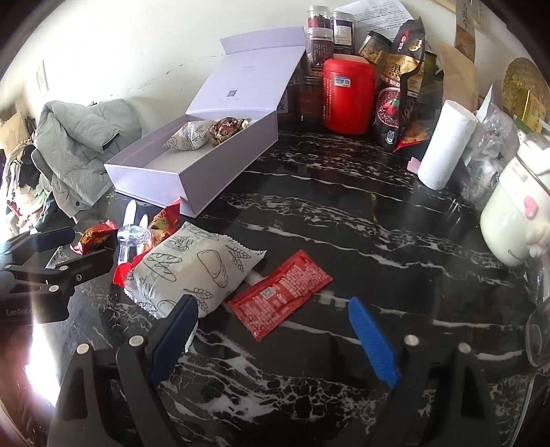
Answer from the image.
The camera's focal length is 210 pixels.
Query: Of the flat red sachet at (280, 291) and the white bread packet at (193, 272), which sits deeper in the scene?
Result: the flat red sachet
